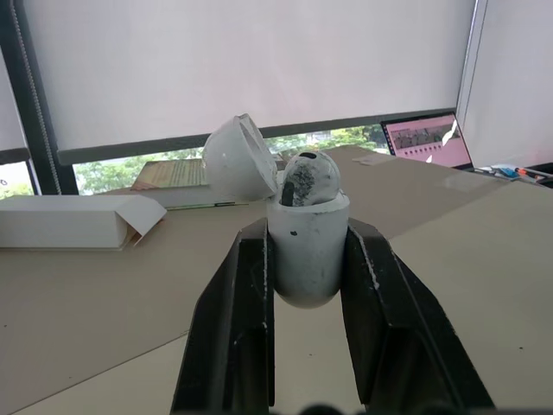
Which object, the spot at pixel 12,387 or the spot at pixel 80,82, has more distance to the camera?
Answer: the spot at pixel 80,82
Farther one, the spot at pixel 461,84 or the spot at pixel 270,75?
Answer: the spot at pixel 461,84
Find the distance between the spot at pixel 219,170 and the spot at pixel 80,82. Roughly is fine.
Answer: approx. 672 millimeters
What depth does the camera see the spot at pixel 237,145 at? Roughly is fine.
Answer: approx. 74 millimeters
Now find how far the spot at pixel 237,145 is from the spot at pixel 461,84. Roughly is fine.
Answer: approx. 1332 millimeters
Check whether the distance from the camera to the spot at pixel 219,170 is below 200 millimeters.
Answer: yes
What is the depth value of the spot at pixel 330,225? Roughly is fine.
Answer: approx. 77 millimeters
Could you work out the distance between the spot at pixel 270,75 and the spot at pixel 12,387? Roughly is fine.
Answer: approx. 749 millimeters
